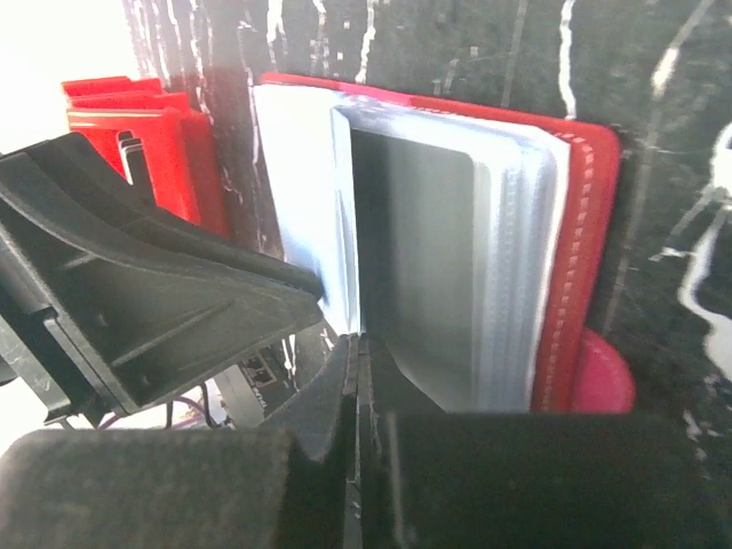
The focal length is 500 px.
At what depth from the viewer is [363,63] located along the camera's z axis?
0.493ft

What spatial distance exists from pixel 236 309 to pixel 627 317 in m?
0.141

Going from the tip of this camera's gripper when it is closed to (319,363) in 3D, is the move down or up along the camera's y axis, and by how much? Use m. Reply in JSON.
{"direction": "down", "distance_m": 0.026}

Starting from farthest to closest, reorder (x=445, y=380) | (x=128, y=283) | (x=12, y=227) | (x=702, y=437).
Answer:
(x=128, y=283)
(x=12, y=227)
(x=445, y=380)
(x=702, y=437)

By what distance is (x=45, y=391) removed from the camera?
175 mm

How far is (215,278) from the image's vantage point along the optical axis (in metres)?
0.184

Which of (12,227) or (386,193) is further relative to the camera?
(12,227)

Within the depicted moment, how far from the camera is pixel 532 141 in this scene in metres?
0.093

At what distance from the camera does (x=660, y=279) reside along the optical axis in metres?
0.088

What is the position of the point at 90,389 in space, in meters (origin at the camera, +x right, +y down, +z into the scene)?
(-0.103, 0.043, 0.184)

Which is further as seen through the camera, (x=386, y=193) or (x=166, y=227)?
(x=166, y=227)

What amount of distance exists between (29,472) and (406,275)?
11.7cm

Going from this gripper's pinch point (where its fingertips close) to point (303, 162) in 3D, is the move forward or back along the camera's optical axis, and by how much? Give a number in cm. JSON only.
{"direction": "forward", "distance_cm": 2.8}

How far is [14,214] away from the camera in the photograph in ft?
0.528

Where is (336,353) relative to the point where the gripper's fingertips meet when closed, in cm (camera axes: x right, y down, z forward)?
(-0.6, -0.1, -2.8)

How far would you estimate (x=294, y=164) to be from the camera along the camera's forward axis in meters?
0.184

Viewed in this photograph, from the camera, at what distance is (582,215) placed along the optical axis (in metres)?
0.092

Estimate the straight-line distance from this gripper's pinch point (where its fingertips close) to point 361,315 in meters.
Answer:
0.027

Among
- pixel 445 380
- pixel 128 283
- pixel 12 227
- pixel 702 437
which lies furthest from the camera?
pixel 128 283

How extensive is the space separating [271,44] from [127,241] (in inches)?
3.88

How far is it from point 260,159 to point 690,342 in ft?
0.698

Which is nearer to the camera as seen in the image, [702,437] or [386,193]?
[702,437]

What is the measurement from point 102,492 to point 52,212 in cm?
16.2

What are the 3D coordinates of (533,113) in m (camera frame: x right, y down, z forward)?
(0.034, -0.033, 0.102)

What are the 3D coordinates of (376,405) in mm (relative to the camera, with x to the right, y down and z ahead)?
(2, 23, 88)

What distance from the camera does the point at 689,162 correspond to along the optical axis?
78 mm

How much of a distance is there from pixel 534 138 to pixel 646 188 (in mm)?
21
